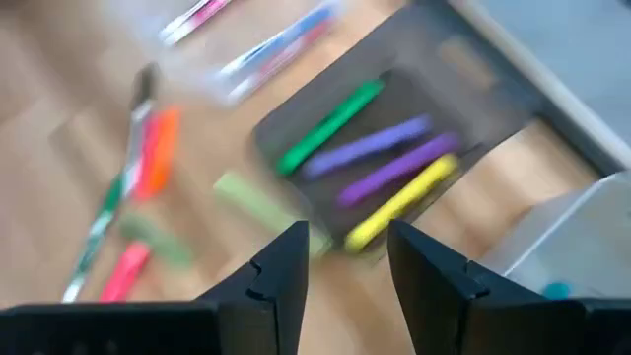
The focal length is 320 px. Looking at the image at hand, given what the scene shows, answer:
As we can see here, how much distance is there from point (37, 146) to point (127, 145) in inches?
3.85

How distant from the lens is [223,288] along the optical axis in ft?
0.203

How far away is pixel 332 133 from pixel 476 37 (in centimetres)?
18.8

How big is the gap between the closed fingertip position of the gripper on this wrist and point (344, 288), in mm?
205

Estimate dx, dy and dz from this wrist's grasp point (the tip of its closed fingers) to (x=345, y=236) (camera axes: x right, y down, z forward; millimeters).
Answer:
(12, 36, 193)

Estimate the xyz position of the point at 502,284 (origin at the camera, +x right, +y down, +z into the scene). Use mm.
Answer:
(36, 21, 63)

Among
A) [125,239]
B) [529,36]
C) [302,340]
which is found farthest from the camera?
[529,36]

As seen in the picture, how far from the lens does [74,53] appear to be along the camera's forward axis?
354 mm

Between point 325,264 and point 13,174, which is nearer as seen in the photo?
point 325,264

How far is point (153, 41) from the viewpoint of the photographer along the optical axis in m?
0.354

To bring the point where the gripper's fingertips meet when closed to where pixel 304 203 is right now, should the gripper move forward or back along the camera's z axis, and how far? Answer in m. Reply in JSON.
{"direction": "forward", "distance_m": 0.203}

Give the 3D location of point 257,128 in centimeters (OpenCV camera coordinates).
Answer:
(-6.6, -5.1, 32.9)

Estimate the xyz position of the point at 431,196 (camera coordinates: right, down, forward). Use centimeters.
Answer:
(10.6, 1.8, 30.9)

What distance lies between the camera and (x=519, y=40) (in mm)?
333

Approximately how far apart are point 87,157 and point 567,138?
1.604 ft

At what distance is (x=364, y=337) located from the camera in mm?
287

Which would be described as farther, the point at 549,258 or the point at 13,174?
the point at 13,174

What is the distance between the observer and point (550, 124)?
1.043 feet

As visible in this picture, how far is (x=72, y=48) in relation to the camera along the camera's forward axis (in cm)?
35.5

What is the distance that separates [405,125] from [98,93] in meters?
0.329

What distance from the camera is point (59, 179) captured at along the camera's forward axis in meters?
0.325

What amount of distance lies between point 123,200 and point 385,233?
0.261 m

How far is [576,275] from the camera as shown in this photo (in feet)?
0.947

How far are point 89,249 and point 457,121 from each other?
15.16 inches

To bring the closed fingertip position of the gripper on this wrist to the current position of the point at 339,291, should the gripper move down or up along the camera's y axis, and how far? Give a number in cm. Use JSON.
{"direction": "down", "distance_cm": 8.7}

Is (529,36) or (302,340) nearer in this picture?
(302,340)

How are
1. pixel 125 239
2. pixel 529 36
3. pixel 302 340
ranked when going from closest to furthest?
pixel 302 340 → pixel 125 239 → pixel 529 36
